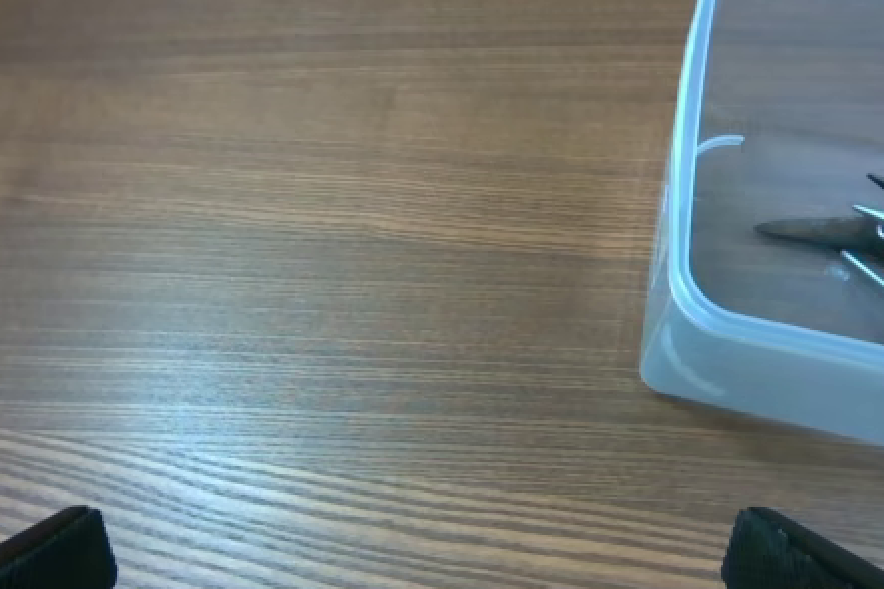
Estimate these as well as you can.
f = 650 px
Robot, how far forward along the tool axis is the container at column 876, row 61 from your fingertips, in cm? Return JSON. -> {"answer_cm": 26.2}
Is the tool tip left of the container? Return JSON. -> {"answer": true}
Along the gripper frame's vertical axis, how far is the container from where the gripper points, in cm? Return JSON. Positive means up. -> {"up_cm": 4.2}
